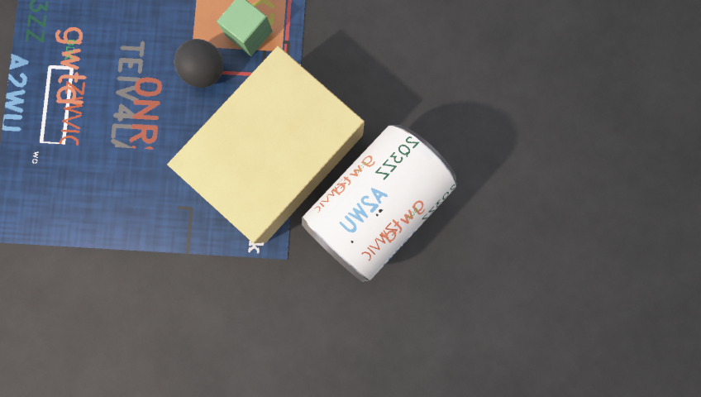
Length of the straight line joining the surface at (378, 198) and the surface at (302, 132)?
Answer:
about 8.1 cm
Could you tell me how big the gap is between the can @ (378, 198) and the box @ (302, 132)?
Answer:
about 1.3 cm
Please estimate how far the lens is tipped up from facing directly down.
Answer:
about 5°
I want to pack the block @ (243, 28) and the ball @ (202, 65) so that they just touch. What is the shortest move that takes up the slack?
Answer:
about 1.6 cm
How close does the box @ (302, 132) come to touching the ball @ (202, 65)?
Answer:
about 3.3 cm
